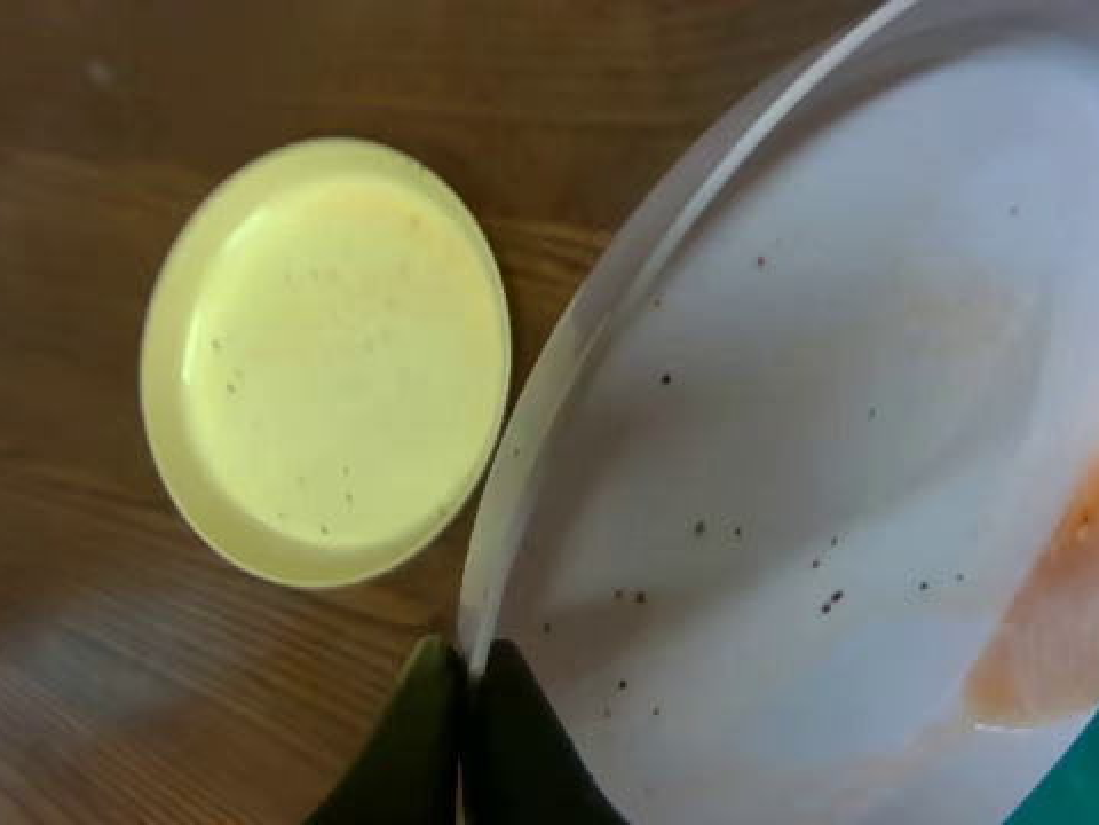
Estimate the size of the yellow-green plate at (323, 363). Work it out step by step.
Physical span ≈ 18.7 cm
Opposite edges: (326, 140), (326, 585)
Span in pixels = 585 − 140 = 445 px
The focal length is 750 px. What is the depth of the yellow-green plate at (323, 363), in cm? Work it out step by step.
Distance from the camera = focal length × physical span ÷ span in pixels = 750 × 18.7 ÷ 445 = 31.5 cm
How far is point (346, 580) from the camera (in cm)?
30.6
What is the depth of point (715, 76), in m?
0.268
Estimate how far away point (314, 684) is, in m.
0.326
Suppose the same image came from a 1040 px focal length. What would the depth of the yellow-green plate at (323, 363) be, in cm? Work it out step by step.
Distance from the camera = focal length × physical span ÷ span in pixels = 1040 × 18.7 ÷ 445 = 43.7 cm
